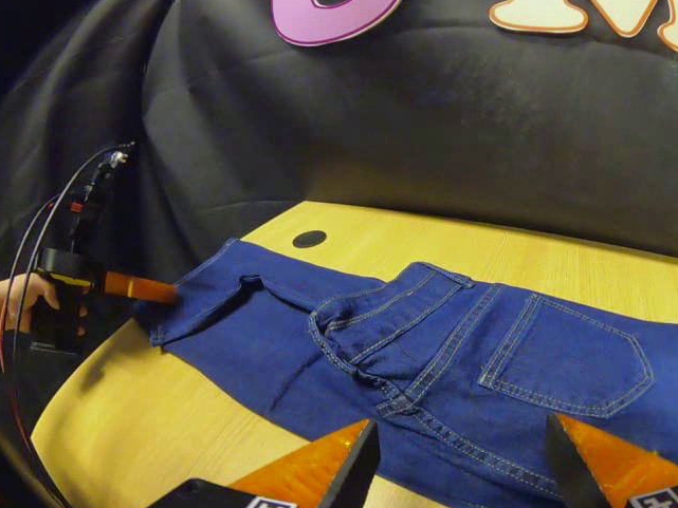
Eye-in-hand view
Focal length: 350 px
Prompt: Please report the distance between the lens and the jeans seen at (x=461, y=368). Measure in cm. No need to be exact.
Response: 21

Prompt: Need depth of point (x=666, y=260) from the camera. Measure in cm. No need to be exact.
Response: 30

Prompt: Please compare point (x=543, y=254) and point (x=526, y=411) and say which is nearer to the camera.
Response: point (x=526, y=411)

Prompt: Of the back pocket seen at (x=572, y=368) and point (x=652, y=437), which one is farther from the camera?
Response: back pocket seen at (x=572, y=368)

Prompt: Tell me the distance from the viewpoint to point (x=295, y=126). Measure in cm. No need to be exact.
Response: 56

